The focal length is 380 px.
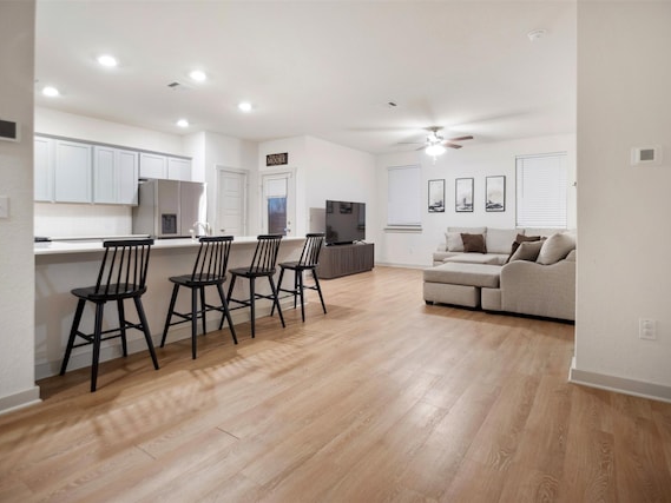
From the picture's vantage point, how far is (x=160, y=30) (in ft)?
10.7

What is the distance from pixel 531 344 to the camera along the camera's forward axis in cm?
343

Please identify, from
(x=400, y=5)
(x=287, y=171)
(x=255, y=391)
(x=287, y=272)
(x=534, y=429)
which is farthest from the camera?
(x=287, y=171)

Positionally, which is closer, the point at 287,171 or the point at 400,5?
the point at 400,5

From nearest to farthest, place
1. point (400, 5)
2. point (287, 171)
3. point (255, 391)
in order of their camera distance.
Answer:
point (255, 391), point (400, 5), point (287, 171)

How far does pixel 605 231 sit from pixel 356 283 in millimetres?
4550

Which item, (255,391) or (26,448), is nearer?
(26,448)

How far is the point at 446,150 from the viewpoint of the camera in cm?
832

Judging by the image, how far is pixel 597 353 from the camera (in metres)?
2.55

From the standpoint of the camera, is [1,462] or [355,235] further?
[355,235]

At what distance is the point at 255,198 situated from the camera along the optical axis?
25.5 feet

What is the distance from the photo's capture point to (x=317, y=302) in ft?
17.1

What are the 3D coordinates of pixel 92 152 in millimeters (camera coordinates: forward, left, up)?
(5675, 3623, 1476)

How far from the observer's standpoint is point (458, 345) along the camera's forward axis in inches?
133

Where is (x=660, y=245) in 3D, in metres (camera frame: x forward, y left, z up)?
(2.34, -1.97, 0.04)

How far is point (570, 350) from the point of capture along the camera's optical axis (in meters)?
3.26

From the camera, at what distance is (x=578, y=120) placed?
8.32ft

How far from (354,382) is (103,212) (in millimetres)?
5348

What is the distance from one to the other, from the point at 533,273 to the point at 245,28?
3758 mm

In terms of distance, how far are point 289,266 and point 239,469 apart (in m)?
2.70

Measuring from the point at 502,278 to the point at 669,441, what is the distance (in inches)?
103

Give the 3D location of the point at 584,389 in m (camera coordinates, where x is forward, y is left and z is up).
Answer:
(2.51, -1.62, -0.90)

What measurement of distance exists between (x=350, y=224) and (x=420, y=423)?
19.8ft
